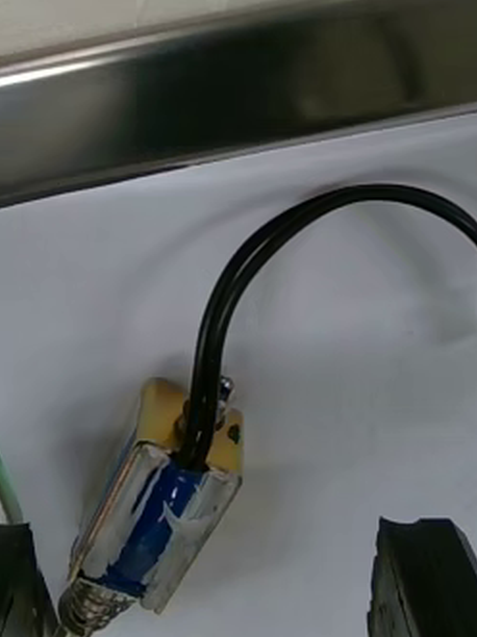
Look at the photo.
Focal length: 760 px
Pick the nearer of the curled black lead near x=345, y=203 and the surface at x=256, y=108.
The surface at x=256, y=108.
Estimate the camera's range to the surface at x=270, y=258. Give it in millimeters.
106mm.
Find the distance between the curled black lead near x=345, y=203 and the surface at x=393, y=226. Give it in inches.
0.4in.
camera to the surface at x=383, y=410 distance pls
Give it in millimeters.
122mm.
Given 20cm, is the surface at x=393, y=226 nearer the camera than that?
Yes.
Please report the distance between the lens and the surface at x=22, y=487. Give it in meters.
0.122m.
